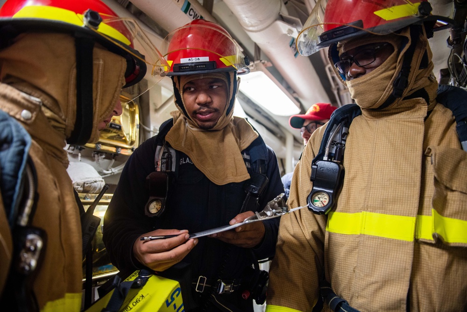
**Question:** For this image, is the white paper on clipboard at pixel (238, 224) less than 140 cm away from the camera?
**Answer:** Yes

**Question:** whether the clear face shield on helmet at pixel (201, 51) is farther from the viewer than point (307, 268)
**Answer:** Yes

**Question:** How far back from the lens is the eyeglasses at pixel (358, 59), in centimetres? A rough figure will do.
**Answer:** 82 cm

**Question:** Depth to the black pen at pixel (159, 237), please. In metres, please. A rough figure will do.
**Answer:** 0.73 m

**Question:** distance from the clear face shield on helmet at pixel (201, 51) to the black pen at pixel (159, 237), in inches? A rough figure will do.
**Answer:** 22 in

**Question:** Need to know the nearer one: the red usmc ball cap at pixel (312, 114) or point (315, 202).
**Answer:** Point (315, 202)

